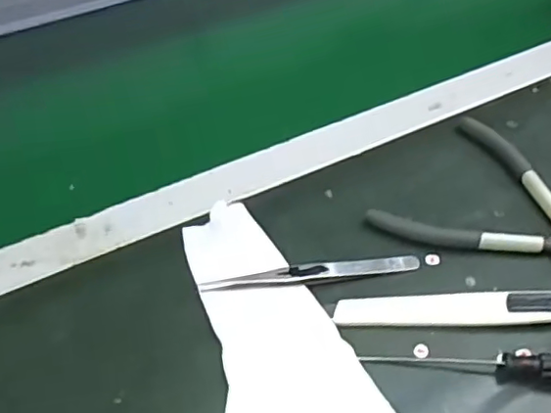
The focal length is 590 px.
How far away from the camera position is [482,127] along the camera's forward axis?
42.7 cm

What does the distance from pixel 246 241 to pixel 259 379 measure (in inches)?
3.68

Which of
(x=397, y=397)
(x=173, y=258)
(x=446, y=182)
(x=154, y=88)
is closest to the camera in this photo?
(x=397, y=397)

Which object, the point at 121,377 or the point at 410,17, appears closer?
the point at 121,377

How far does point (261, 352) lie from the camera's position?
316 millimetres

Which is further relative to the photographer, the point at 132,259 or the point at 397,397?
the point at 132,259

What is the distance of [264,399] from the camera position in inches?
11.81

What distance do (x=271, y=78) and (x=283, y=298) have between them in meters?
0.718

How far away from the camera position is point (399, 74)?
39.68 inches

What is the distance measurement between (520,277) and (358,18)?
2.380 feet

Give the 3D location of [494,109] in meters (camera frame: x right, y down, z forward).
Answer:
(0.169, -0.075, 0.456)

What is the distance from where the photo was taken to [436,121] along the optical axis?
0.447m

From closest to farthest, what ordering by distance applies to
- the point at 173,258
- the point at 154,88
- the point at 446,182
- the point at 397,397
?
the point at 397,397
the point at 173,258
the point at 446,182
the point at 154,88

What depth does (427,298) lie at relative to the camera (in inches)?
13.38

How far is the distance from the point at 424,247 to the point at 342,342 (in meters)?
0.088

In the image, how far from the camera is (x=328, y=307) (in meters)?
0.333

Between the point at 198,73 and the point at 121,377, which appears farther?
the point at 198,73

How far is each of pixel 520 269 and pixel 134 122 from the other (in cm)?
71.5

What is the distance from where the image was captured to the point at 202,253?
36.7cm

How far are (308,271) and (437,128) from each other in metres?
0.168

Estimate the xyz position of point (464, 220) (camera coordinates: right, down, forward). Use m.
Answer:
(0.122, 0.009, 0.382)

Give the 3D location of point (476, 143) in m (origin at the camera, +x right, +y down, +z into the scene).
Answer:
(0.144, -0.045, 0.425)

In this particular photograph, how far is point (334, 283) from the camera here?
0.346 meters
